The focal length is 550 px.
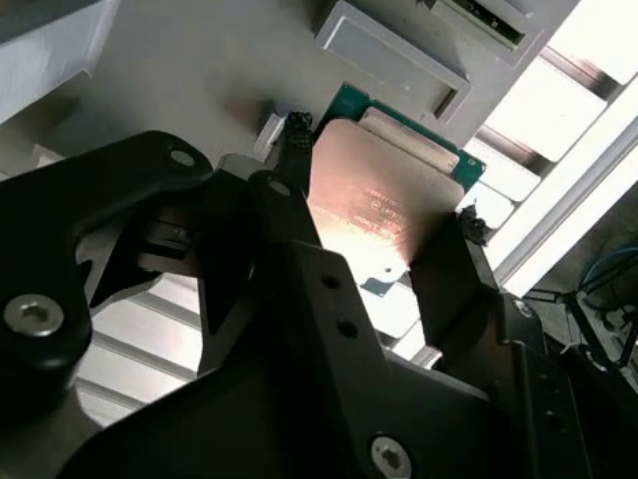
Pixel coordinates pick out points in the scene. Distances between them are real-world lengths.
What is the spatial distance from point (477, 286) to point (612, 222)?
1.266m

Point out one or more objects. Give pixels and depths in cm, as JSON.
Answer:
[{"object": "cpu", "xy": [379, 218], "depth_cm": 14.8}]

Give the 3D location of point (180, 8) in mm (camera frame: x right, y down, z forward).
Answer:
(-50, -84, 196)

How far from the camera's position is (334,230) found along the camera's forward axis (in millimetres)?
150

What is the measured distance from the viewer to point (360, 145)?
137 mm

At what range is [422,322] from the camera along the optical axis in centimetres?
14.2

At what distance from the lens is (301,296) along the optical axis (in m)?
0.080

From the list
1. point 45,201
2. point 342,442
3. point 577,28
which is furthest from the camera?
point 577,28

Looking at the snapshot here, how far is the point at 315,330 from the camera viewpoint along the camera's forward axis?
7.5cm

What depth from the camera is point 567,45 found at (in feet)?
0.667

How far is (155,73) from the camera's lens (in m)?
0.210

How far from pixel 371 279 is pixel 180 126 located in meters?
0.109

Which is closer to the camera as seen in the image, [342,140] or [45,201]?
[45,201]

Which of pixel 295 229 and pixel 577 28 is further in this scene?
pixel 577 28

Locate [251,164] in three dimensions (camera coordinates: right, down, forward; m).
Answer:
(-0.015, -0.017, 0.122)

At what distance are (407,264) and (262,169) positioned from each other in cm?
5.7

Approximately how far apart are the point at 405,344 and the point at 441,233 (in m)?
0.153

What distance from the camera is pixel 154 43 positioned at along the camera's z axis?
0.203 metres
